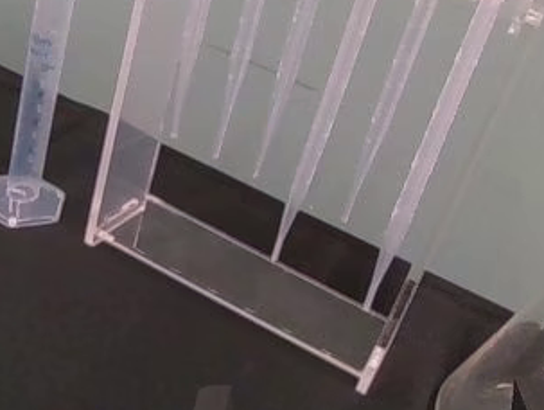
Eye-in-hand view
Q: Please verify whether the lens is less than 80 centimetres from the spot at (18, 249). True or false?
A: true
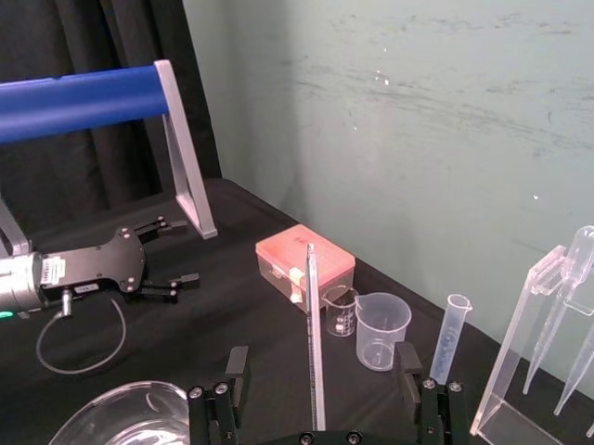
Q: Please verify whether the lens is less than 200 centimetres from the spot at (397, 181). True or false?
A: true
